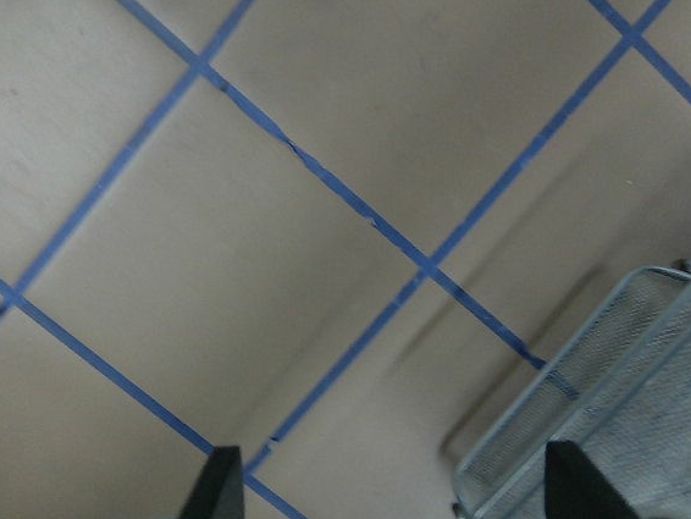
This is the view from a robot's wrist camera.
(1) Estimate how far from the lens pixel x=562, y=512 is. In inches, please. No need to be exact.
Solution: ~5 inches.
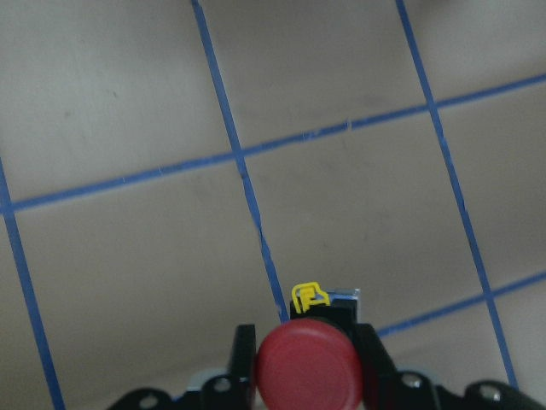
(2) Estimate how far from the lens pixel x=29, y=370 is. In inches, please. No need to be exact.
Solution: ~15 inches.
